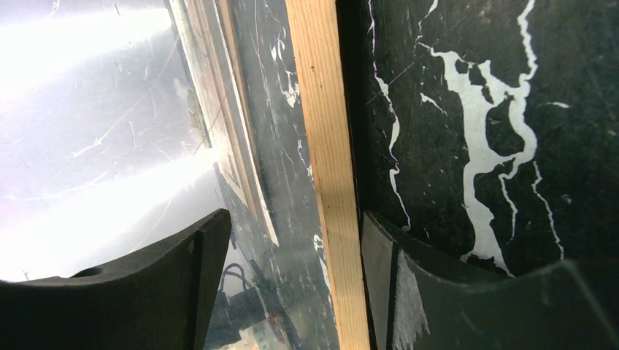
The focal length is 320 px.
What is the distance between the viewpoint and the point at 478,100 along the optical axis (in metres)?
0.08

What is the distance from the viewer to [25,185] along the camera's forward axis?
0.63m

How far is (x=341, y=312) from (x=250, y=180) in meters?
0.22

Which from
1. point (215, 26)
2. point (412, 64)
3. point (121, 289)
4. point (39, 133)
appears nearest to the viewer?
point (121, 289)

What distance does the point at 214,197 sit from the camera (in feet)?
2.62

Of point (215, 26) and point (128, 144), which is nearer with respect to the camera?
point (215, 26)

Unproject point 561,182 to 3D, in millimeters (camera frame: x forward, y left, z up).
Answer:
(70, -56, -1)

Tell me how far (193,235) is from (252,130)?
202 mm

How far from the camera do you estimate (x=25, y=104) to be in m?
0.60

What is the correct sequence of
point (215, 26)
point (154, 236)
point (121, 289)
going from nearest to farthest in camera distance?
1. point (121, 289)
2. point (215, 26)
3. point (154, 236)

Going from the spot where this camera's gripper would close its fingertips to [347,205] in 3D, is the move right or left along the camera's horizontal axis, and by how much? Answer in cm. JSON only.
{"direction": "right", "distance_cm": 2.4}

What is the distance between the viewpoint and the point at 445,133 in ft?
0.31

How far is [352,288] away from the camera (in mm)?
161

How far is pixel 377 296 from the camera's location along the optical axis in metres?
0.11

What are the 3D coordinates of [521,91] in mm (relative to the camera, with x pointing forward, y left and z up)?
(72, -48, 20)

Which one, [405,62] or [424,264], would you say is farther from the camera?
[405,62]

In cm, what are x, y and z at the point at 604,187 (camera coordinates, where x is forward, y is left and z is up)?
(6.3, -6.0, -0.2)

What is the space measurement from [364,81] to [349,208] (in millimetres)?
55

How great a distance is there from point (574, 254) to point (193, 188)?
2.563ft

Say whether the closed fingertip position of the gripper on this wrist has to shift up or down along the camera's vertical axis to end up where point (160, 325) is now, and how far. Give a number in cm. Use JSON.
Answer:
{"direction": "down", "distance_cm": 2.0}

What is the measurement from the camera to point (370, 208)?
0.492 feet

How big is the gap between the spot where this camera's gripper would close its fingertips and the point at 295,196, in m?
0.10

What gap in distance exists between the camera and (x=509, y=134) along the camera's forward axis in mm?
78

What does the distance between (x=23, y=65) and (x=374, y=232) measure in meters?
0.77

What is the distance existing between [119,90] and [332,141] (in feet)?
2.26

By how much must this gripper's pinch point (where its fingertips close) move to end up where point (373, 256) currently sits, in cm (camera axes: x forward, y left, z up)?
(-2.9, -3.2, -1.2)

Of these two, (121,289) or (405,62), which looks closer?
(121,289)
